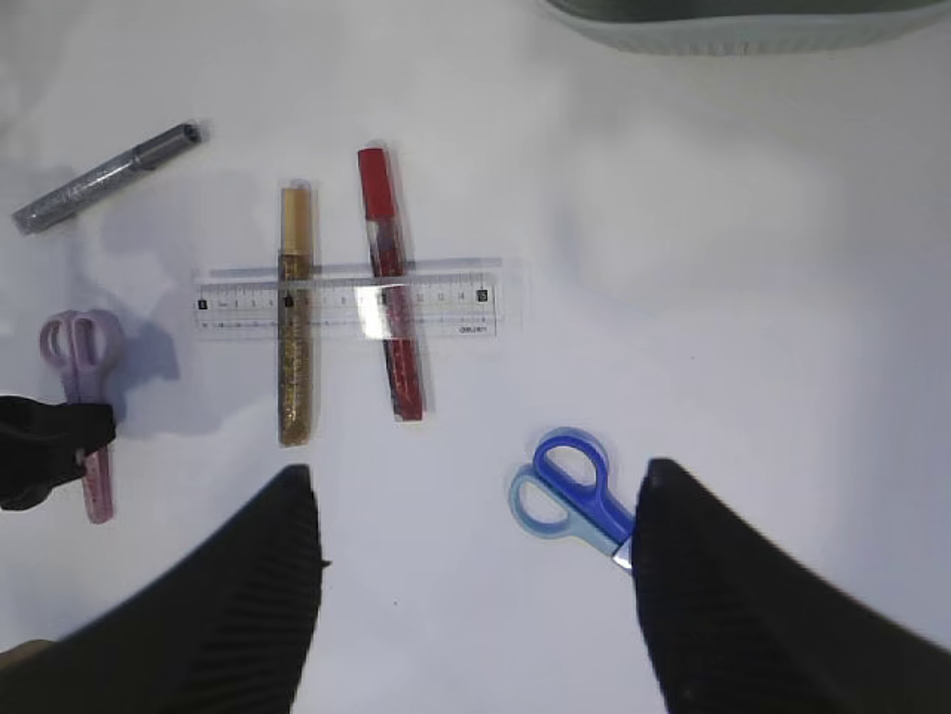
If the silver glue pen @ column 137, row 162 were moved halfway toward the blue scissors @ column 596, row 519, would it then be right of the blue scissors @ column 596, row 519 in the camera's view?
no
Suppose the wrist-camera picture is spun 180 degrees. Of the purple scissors @ column 80, row 342 or the silver glue pen @ column 137, row 162, which ends up closer to the image's top?
the purple scissors
Pulling the purple scissors @ column 80, row 342 toward the side edge of the photo it's closest to: right or left?
left
To crop away whatever lies beyond the blue scissors @ column 596, row 519, on the side opposite the purple scissors @ column 80, row 342, which edge of the image would you trim, left or right?
right
